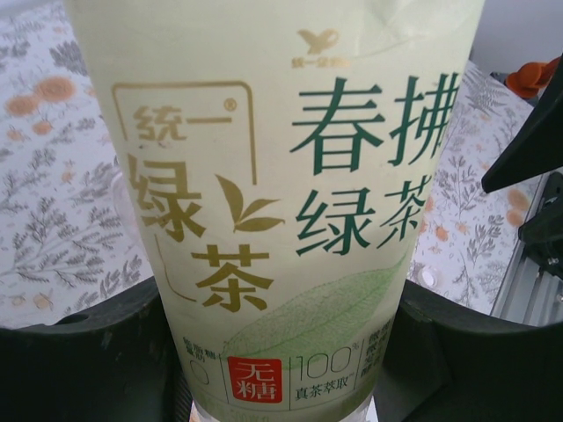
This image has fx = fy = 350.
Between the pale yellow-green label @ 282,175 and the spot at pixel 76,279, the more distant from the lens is the spot at pixel 76,279.
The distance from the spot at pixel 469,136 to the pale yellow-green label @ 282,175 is 0.61 metres.
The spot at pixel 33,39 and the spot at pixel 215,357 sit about 0.52 metres from each other.
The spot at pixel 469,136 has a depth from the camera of 0.57 metres.
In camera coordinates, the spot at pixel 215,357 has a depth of 0.08 metres.
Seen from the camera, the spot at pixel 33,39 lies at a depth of 0.43 metres.
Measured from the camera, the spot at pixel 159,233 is 0.07 metres away.
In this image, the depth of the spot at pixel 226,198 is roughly 0.06 metres.
